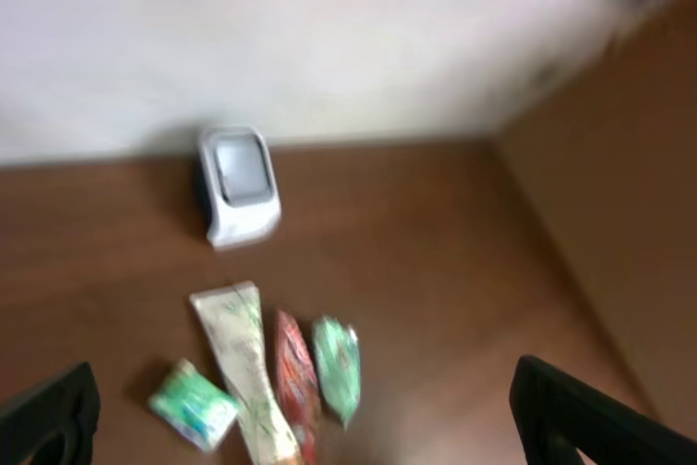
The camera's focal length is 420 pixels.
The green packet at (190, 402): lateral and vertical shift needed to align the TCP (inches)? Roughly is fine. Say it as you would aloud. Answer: Four inches to the left; ten inches down
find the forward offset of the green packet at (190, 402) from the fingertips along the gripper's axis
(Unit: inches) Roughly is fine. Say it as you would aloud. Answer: Nine inches
